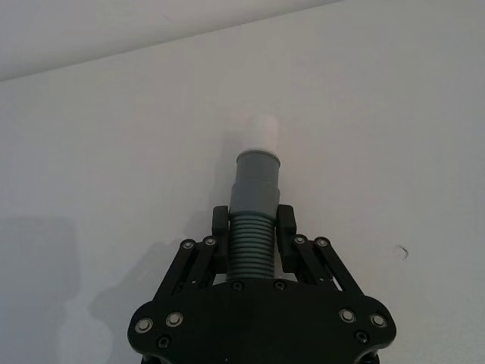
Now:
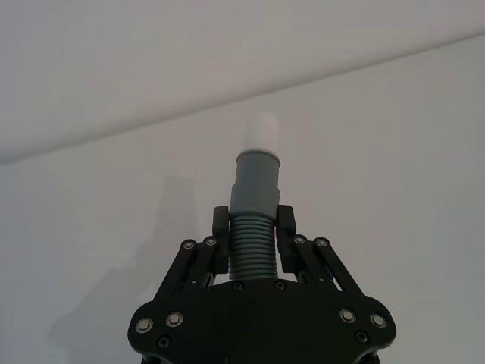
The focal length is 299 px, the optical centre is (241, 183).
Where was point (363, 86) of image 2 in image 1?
out of view
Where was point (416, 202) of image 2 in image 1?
out of view
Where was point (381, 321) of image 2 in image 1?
on the gripper
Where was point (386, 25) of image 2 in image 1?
out of view
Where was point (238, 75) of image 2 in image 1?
out of view
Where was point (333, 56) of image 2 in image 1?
out of view
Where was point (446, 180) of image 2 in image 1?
out of view
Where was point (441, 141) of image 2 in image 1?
out of view
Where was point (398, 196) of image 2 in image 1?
out of view
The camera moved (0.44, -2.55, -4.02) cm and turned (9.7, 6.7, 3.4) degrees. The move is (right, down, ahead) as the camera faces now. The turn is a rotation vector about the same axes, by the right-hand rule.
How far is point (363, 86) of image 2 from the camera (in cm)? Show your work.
Same point in image 1: out of view, so can't triangulate
Depth by eye ≈ 35.4 cm
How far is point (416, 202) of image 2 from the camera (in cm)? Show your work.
Same point in image 1: out of view, so can't triangulate
Depth by eye ≈ 25.1 cm
